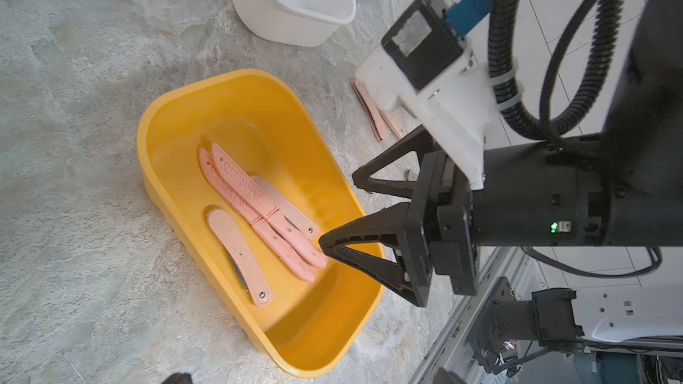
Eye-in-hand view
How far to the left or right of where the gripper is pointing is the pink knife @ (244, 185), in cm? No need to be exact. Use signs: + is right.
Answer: -7
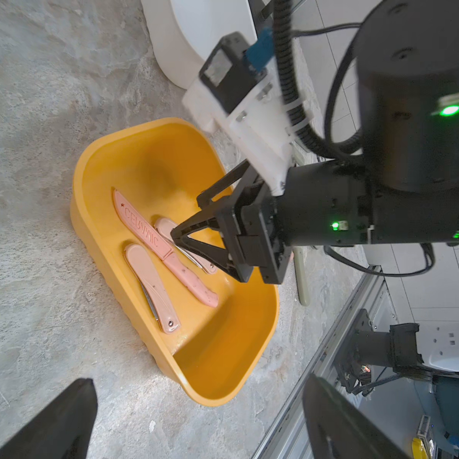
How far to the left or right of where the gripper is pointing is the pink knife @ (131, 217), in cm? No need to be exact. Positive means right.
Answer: -7
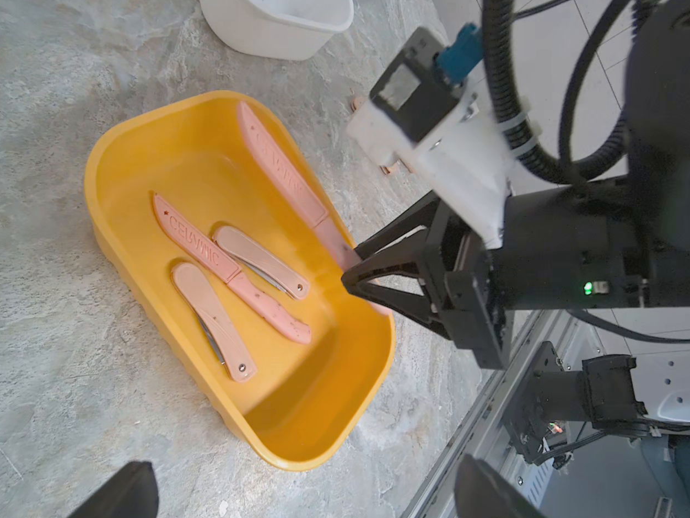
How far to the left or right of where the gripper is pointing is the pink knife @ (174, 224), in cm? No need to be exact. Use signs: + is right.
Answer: -10
